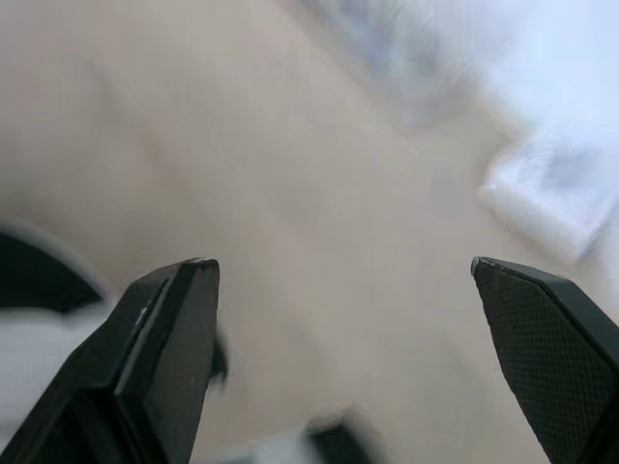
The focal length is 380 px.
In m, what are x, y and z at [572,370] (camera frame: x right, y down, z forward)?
(0.045, 0.024, 0.064)

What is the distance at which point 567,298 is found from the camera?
0.070 meters

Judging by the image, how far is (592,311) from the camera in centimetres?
6.7

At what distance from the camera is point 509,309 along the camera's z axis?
0.085m

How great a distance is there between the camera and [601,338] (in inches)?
2.40

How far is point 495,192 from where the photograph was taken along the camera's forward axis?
1.177 feet

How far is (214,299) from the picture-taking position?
0.095 metres

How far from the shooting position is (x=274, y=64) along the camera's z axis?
34.2cm

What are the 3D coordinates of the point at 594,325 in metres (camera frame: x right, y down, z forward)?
(0.048, 0.016, 0.064)

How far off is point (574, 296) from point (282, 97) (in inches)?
11.30

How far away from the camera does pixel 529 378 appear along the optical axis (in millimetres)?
77

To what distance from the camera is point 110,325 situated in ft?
0.207

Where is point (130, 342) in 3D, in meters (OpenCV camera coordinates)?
(-0.028, 0.017, 0.060)
